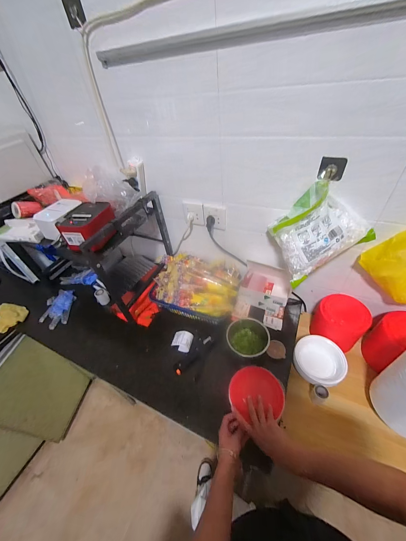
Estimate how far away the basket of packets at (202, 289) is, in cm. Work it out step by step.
Edges: (155, 277), (236, 298)
Real size ≈ 35.1 cm
Size in pixels = √((236 - 155)² + (298 - 277)²) = 84 px
Focal length ≈ 210 px
Depth = focal length · real size / size in pixels = 210 · 35.1 / 84 = 87.8 cm
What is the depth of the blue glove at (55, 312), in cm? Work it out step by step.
Edges: (67, 290), (49, 329)
Real size ≈ 19.7 cm
Size in pixels = √((67 - 49)² + (329 - 290)²) = 43 px
Depth = focal length · real size / size in pixels = 210 · 19.7 / 43 = 96.2 cm
